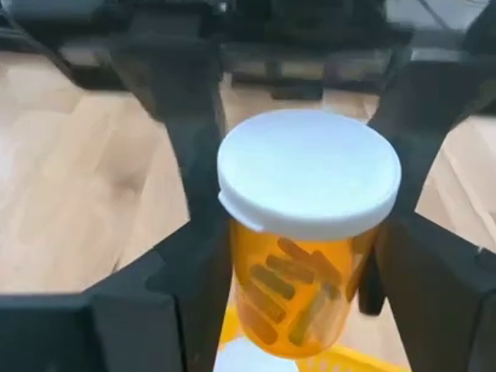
direct distance the basket located at (341, 364)–the pill bottle located at (308, 164): 16.0 cm.
the pill bottle located at (308, 164) longest dimension: 6.9 cm.
the pill bottle located at (308, 164) est. width: 4.0 cm.
depth reading for the pill bottle located at (308, 164): 10.1 cm.
the basket range from camera: 21.3 cm.
